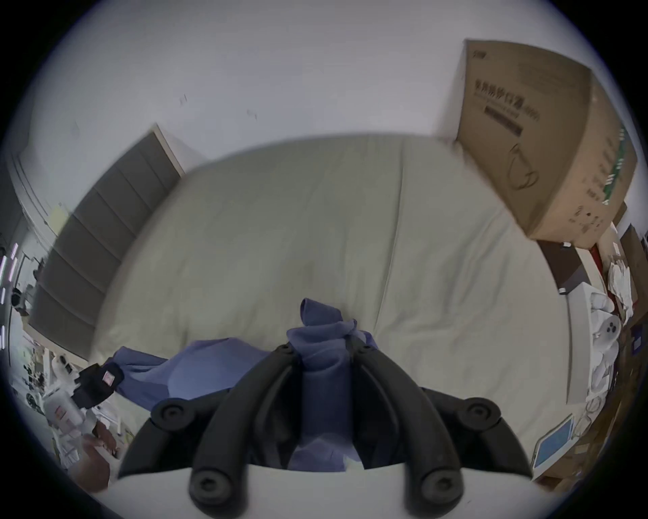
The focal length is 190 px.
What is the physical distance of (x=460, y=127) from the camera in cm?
56.5

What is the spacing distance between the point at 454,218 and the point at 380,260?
0.22 metres

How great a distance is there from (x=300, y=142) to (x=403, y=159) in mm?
450

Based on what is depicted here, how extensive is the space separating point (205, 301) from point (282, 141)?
2.531 ft

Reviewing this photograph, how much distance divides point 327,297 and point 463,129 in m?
0.89

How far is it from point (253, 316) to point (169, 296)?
274mm

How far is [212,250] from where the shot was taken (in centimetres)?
43.5

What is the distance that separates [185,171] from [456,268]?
138.7 cm

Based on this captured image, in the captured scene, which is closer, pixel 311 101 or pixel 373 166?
pixel 373 166

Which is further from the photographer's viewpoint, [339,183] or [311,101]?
[311,101]

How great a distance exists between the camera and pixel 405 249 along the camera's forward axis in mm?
348

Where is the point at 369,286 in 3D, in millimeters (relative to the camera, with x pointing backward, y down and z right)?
(-319, 46, 78)

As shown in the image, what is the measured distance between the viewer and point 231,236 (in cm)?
45.0

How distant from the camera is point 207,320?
33.0cm

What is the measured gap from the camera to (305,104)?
628 millimetres

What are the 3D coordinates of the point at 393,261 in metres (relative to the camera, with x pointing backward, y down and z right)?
(-0.339, 0.002, 0.127)

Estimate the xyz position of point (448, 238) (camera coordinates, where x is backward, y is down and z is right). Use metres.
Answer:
(-0.346, -0.045, 0.260)

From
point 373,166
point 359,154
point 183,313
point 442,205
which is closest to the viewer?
point 183,313

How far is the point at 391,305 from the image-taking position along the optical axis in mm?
294

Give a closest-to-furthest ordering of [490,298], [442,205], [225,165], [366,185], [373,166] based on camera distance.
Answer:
[490,298] < [442,205] < [366,185] < [373,166] < [225,165]

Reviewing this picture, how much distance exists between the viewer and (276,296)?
33.8 cm

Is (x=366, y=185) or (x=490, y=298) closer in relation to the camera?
(x=490, y=298)

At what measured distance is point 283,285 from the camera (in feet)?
1.14
